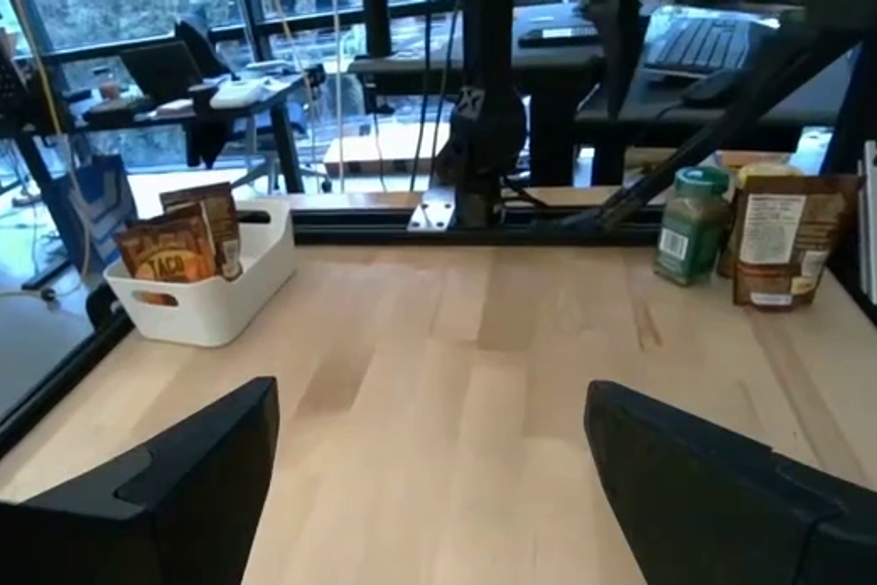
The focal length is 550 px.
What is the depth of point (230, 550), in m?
0.081
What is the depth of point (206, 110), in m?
1.934
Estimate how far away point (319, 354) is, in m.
0.530
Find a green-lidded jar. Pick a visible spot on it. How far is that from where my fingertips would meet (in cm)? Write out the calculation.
Where the fingertips would meet: at (419, 404), depth: about 11.0 cm
Green-lidded jar: at (695, 209), depth: about 50.1 cm
Forward = object depth - fingertip depth = 50.1 - 11.0 = 39.1 cm
Right of the fingertips: about 29.1 cm
Down from the fingertips: about -11.1 cm
Straight-line distance = sqrt(forward^2 + right^2 + down^2) = sqrt(39.1^2 + 29.1^2 + (-11.1)^2) = 50.0 cm
